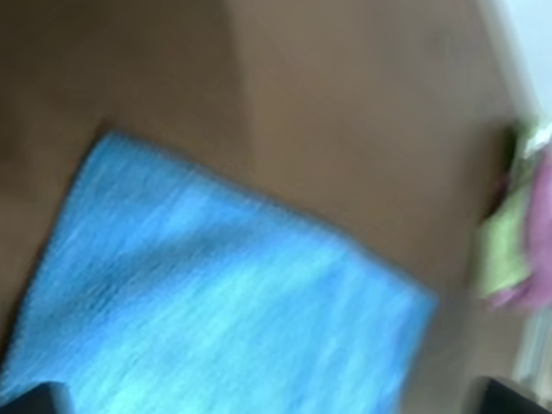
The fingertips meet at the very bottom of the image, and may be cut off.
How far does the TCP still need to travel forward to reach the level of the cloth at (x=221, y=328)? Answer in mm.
Roughly 110mm
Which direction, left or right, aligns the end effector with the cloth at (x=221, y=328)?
Left
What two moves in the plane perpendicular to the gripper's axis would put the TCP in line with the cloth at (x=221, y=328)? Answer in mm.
Left by 17mm / down by 65mm
